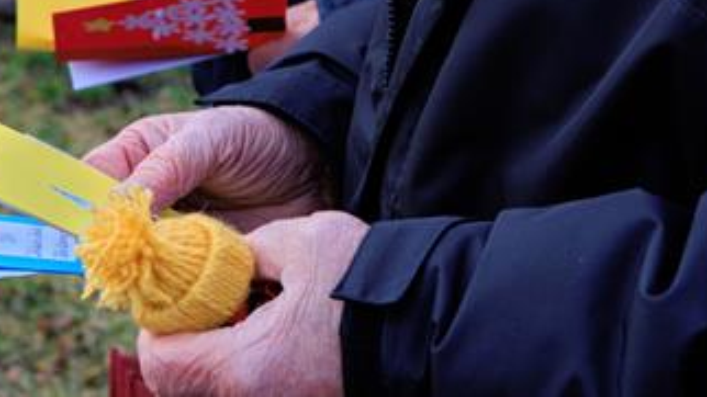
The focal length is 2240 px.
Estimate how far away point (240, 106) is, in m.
1.213
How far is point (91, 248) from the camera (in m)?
1.033
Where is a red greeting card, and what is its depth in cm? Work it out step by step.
Position in the image: (176, 23)
Endpoints: (55, 40), (286, 7)
Apparent span = sqrt((286 - 55)^2 + (40 - 7)^2) = 233 px
Physical span: about 13.8 cm
Depth = focal length * physical span / apparent span = 2240 * 13.8 / 233 = 132.7 cm
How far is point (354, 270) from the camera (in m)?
1.014
